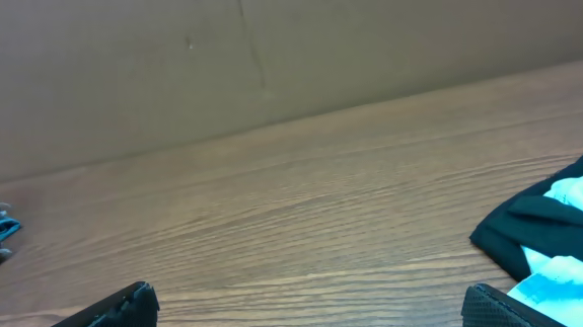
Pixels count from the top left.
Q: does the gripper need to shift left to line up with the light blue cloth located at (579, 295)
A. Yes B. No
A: B. No
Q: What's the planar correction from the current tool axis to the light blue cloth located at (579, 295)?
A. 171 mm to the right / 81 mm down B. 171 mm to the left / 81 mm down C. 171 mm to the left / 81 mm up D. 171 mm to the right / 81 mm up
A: A. 171 mm to the right / 81 mm down
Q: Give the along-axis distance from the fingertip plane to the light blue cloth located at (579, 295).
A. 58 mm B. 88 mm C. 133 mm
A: B. 88 mm
